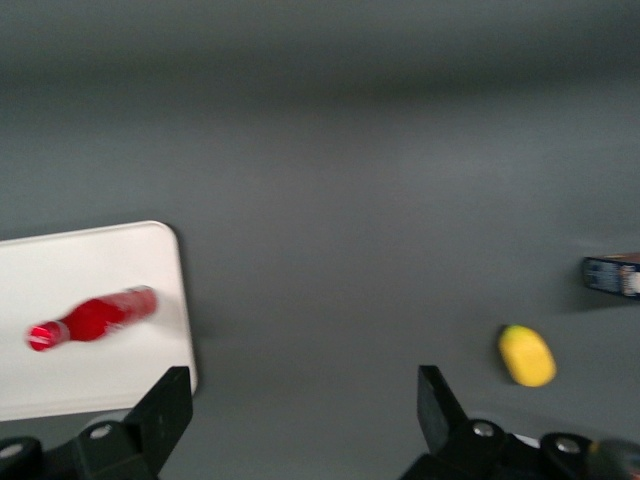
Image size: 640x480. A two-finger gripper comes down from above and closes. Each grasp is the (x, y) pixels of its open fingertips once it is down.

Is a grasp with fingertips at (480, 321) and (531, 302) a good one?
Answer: No

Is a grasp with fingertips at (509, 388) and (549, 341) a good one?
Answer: Yes

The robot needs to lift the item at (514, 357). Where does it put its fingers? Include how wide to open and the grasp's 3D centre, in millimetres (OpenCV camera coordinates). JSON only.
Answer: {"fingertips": [[494, 358], [544, 341]], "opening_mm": 72, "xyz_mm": [265, 149, 521]}

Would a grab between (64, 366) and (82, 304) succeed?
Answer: Yes

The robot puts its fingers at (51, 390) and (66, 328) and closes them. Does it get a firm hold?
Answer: No

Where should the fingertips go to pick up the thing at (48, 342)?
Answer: [[60, 364], [75, 302]]

